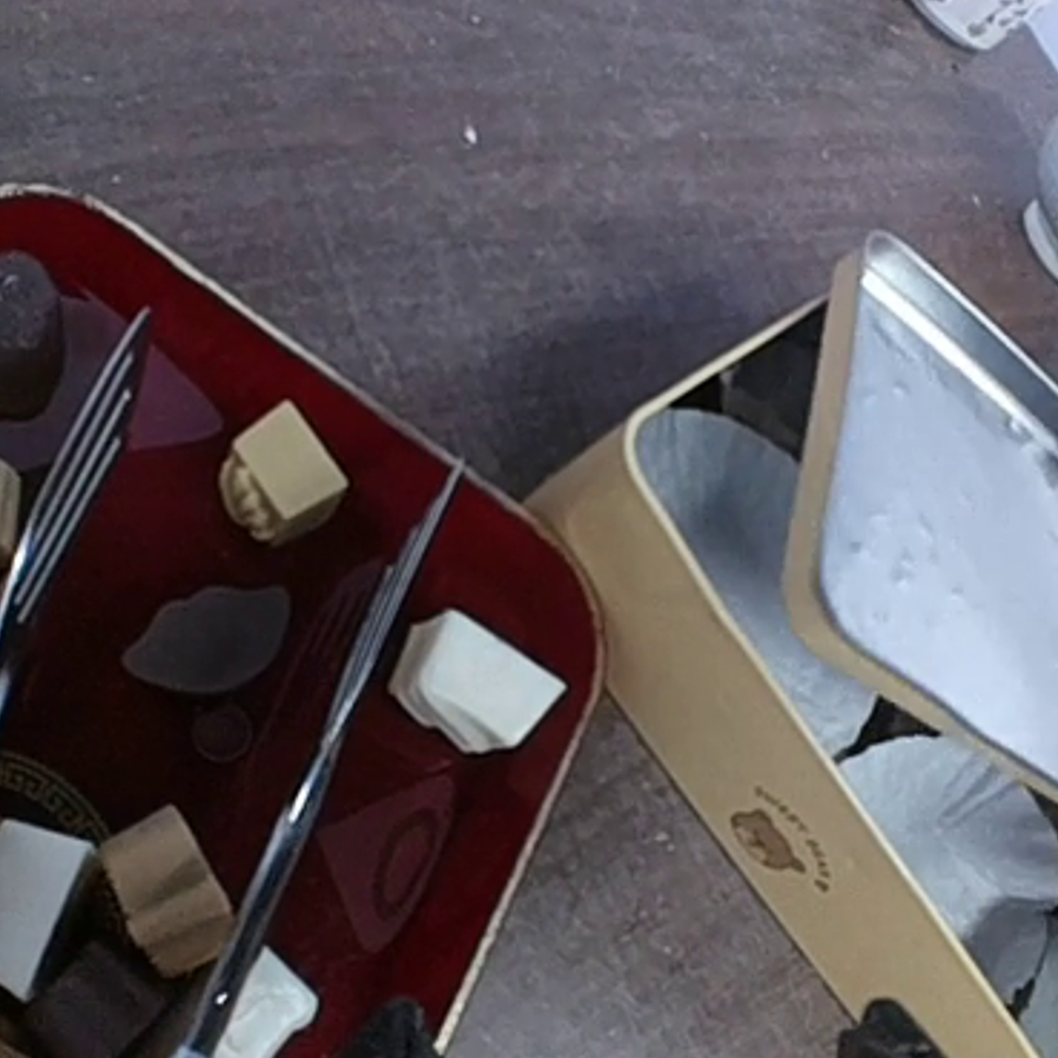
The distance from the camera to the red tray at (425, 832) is 18.4 cm.
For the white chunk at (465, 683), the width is 2.9 cm.
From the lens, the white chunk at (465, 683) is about 17.4 cm away.
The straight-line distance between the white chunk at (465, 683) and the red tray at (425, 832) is 3.6 cm.
